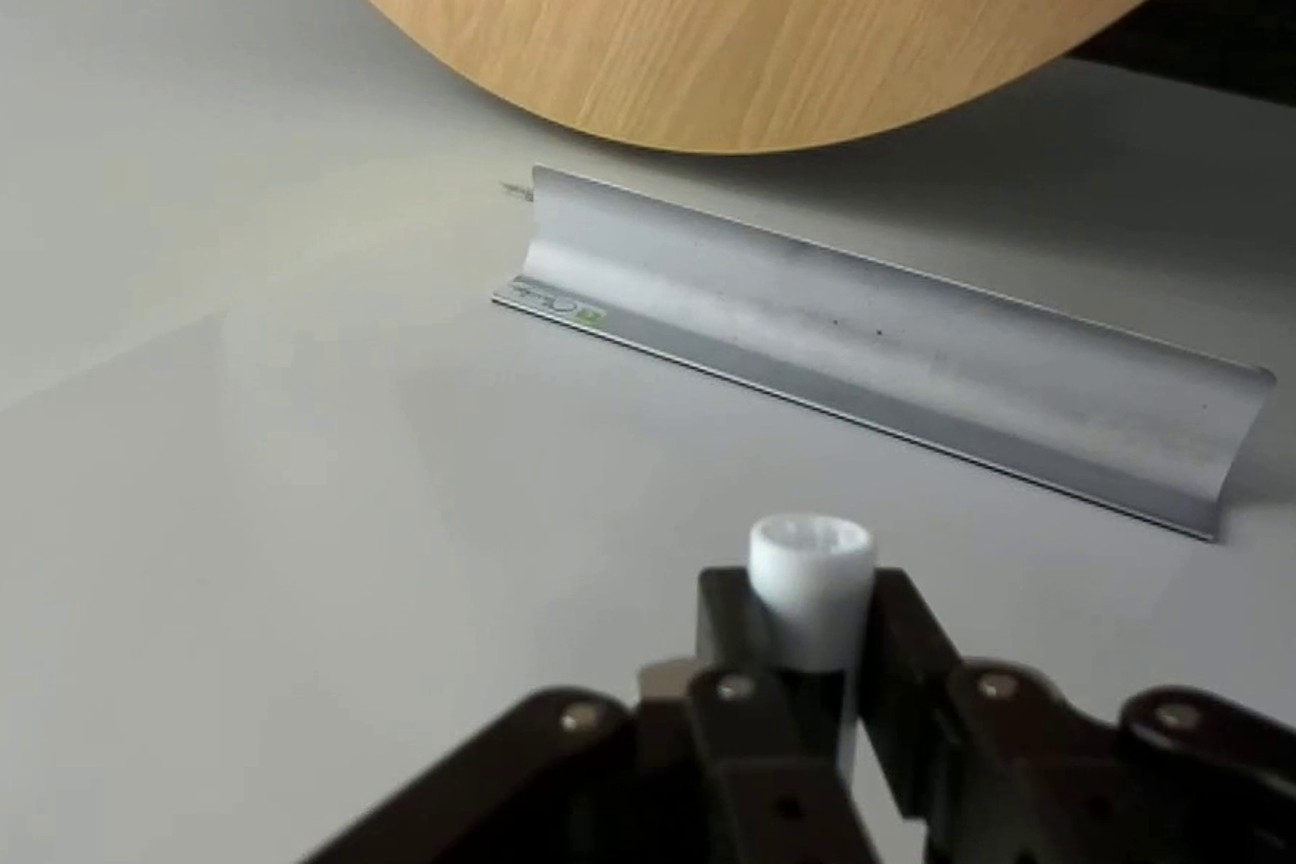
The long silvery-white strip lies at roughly 44.7 centimeters from the camera.
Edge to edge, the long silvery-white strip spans 6.3 centimeters.
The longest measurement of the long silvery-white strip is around 30.6 centimeters.
